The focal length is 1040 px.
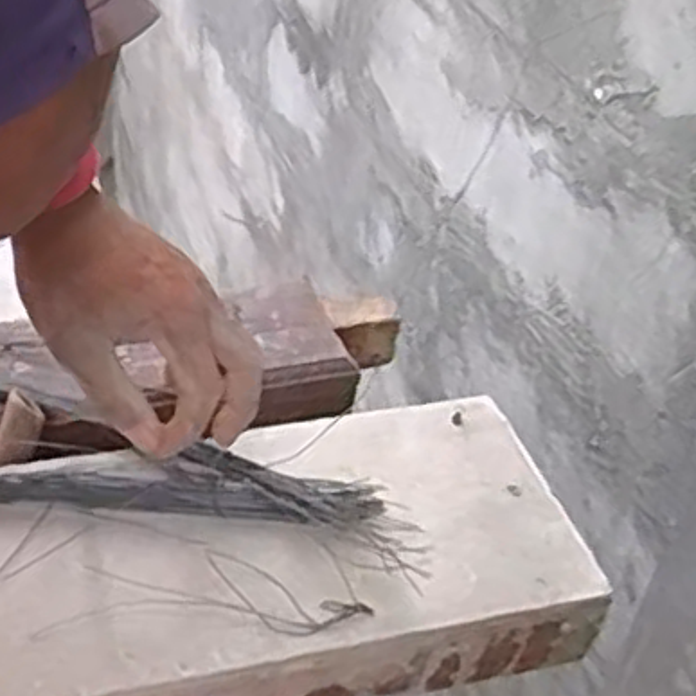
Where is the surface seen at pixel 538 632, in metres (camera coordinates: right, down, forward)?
(0.099, 0.151, 0.594)

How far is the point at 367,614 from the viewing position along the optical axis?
1.821 feet

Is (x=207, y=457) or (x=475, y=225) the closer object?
(x=207, y=457)

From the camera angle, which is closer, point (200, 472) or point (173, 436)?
point (173, 436)

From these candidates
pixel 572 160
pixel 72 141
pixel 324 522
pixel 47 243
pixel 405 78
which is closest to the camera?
pixel 72 141

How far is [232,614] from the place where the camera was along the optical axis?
20.97 inches

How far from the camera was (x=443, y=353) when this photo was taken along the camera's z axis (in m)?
1.05

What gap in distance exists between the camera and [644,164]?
0.72m

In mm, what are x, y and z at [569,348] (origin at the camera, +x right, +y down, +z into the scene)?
(167, -2, 838)

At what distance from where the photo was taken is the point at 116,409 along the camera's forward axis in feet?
1.66

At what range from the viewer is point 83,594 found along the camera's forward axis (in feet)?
1.76

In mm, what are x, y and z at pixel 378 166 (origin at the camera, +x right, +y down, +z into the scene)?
(32, -200, 1140)

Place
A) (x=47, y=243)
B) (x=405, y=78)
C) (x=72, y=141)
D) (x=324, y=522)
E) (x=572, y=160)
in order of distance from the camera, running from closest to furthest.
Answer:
(x=72, y=141)
(x=47, y=243)
(x=324, y=522)
(x=572, y=160)
(x=405, y=78)

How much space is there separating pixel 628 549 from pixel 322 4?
0.73 m

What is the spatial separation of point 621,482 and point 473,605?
0.888ft

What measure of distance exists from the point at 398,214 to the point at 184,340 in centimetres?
64.7

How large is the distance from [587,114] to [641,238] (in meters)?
0.10

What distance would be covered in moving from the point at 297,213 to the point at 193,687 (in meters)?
0.97

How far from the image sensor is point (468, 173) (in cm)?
95.4

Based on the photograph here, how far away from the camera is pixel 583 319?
32.00 inches

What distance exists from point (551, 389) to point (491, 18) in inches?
12.08

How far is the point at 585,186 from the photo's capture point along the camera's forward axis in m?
0.78

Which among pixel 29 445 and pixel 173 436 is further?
pixel 29 445
